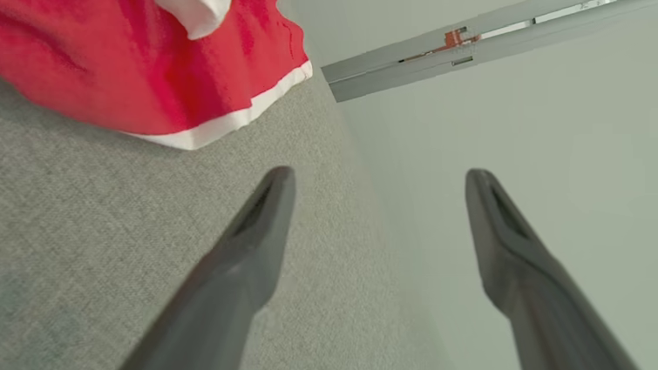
Input: Which one's nearer, the spot at (274, 338) or the spot at (1, 7)?
Output: The spot at (1, 7).
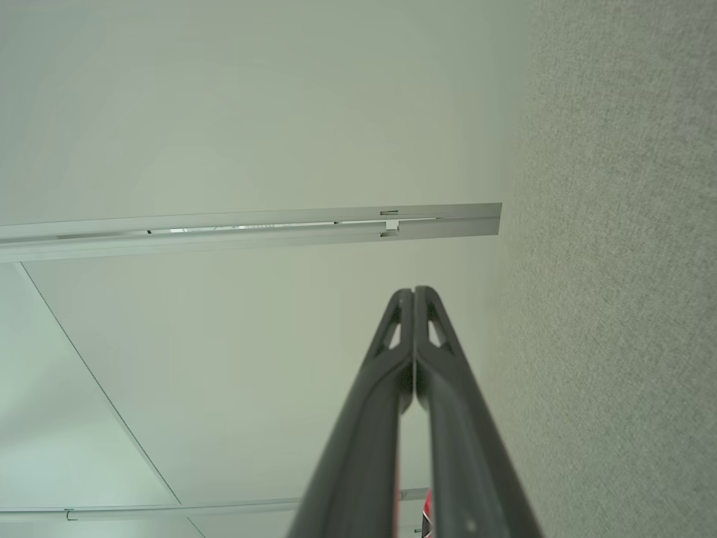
Input: Which one's nearer, the spot at (11, 510) or the spot at (689, 167)?
Output: The spot at (689, 167).
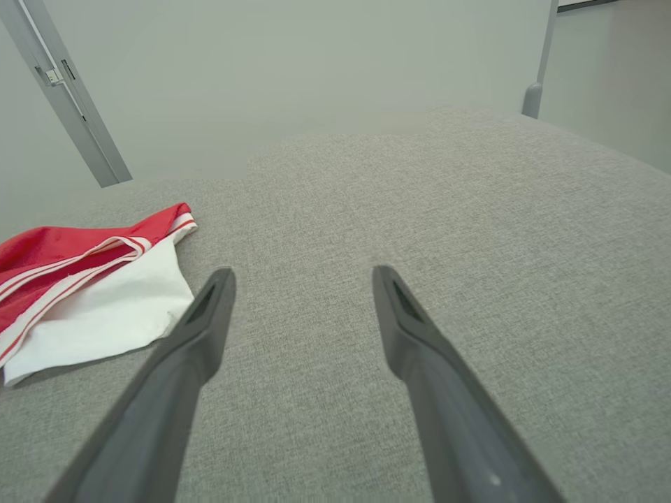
Input: Which one's nearer, the spot at (488, 414) or the spot at (63, 406)?
Output: The spot at (488, 414).
